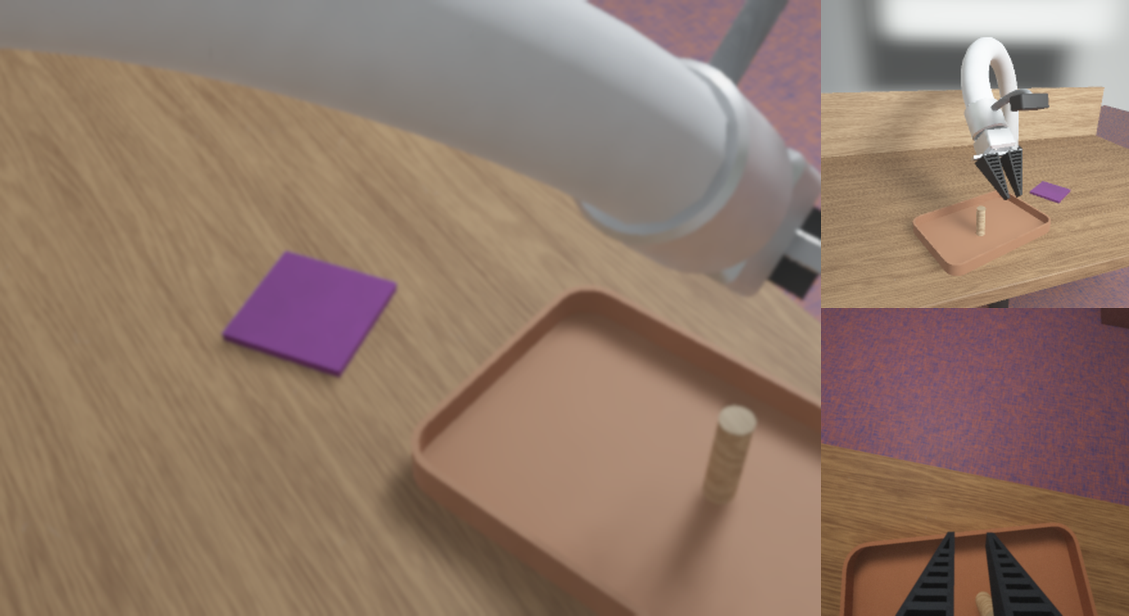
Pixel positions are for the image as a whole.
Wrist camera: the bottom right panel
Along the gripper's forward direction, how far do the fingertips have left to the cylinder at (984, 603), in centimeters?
1.2 cm
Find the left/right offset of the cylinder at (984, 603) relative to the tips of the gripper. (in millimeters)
16 mm to the right
